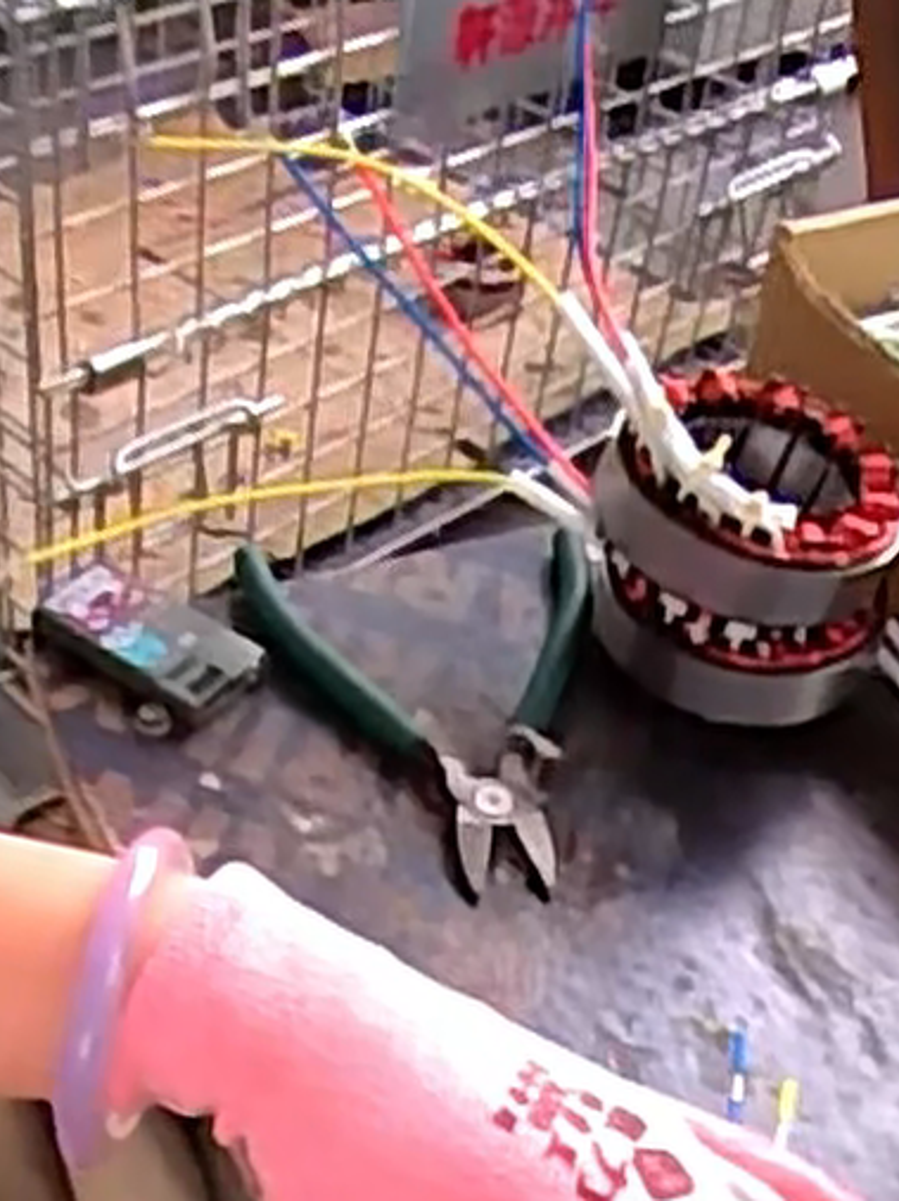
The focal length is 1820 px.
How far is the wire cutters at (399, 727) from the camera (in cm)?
55.6
